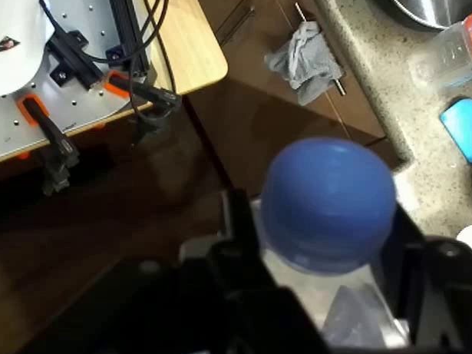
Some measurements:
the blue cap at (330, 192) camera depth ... 13.7 centimetres
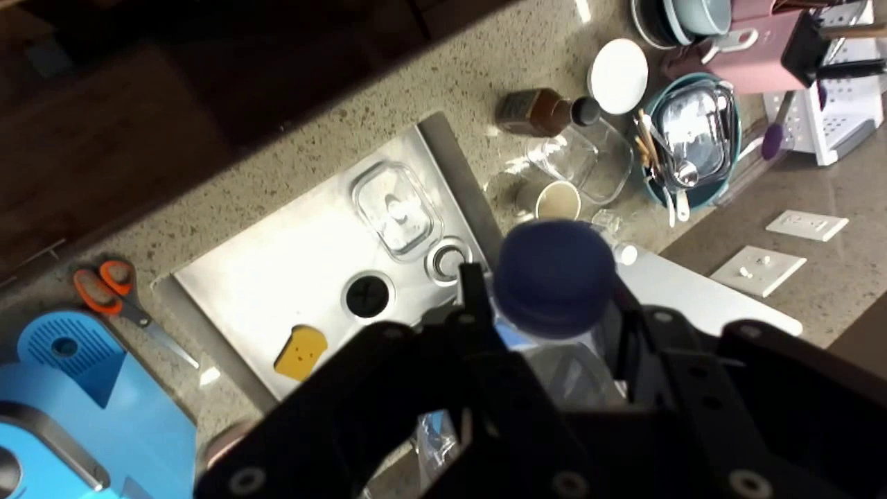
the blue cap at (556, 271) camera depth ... 14.0 centimetres
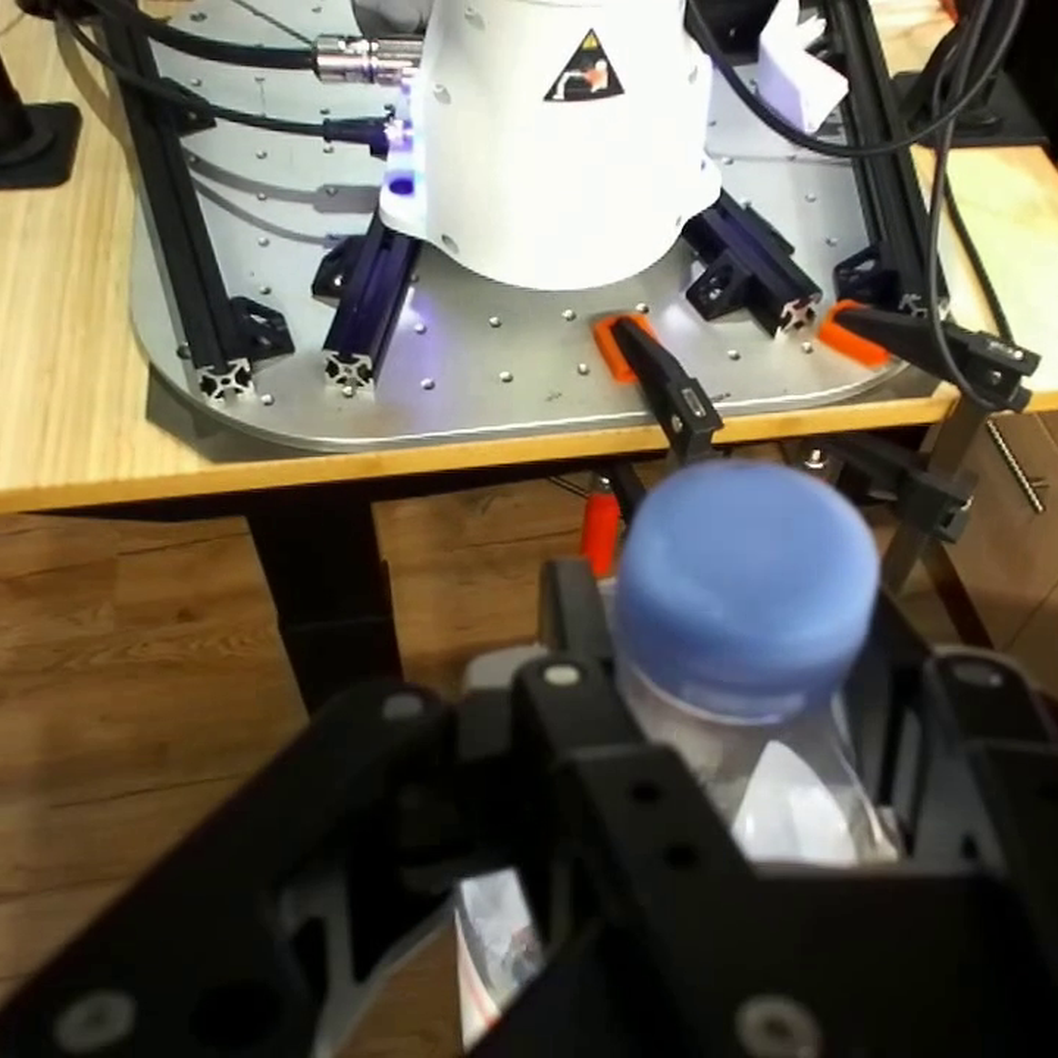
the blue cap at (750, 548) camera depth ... 15.1 centimetres
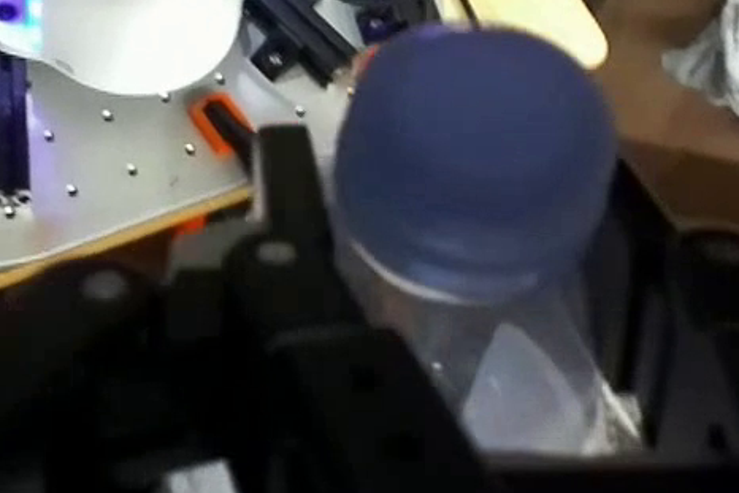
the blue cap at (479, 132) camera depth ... 13.8 centimetres
